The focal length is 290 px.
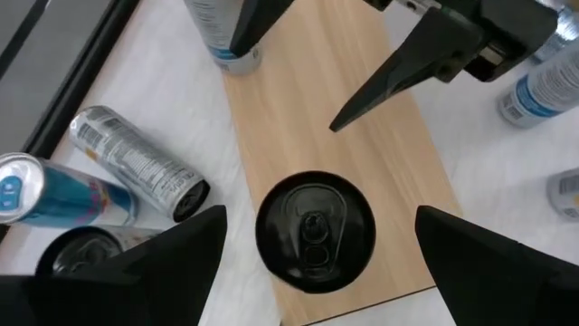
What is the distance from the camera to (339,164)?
29.9 cm

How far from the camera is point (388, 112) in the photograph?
12.30 inches

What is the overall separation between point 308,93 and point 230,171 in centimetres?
12.8

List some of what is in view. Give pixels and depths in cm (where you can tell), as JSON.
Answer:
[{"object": "shelf", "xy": [335, 136]}, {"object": "upright can", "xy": [315, 232], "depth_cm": 13.0}]

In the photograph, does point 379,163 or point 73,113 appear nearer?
point 379,163

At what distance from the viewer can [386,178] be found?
294 mm

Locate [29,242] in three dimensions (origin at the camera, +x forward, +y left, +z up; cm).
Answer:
(33.1, 30.0, -8.7)

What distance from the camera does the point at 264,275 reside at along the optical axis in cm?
31.5

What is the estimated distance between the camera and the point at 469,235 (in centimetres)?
7.8

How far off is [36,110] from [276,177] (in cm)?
37.3

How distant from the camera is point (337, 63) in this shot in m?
0.33

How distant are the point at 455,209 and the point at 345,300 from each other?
138 millimetres

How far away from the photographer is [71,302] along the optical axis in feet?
0.14

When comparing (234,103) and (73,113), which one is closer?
(234,103)

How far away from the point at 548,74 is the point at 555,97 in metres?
0.03

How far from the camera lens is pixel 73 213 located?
0.24 meters

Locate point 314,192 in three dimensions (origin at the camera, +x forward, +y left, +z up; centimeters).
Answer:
(13.6, -1.0, -1.2)

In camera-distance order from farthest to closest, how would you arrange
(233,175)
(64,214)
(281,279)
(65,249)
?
(233,175) → (64,214) → (65,249) → (281,279)
